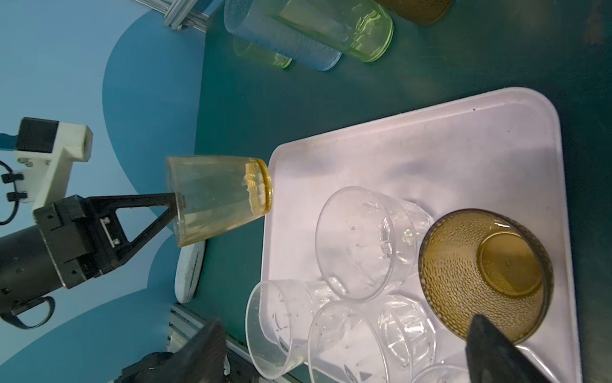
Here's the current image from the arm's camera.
Q1. Tell me: the spot at pixel [408, 319] or the spot at pixel [250, 310], which is nearer the camera? Answer in a sentence.
A1. Between the spot at pixel [408, 319] and the spot at pixel [250, 310], the one more in the foreground is the spot at pixel [408, 319].

Q2. Which object lies further away from the lens, the spot at pixel [589, 95] or the spot at pixel [80, 121]? Answer in a sentence.
A2. Of the spot at pixel [589, 95] and the spot at pixel [80, 121], the one farther from the camera is the spot at pixel [80, 121].

Q3. Does the spot at pixel [497, 190] lie beyond 10 centimeters of the camera?
A3. Yep

Q4. Do you think the spot at pixel [268, 221] or the spot at pixel [160, 344] is closer to the camera? Answer in a sentence.
A4. Checking the spot at pixel [268, 221] against the spot at pixel [160, 344], the one with less depth is the spot at pixel [268, 221].

Q5. how far away is the spot at pixel [80, 121] from the spot at pixel [408, 319]
Answer in a sentence.
A5. The Euclidean distance from the spot at pixel [408, 319] to the spot at pixel [80, 121] measures 76 centimeters.

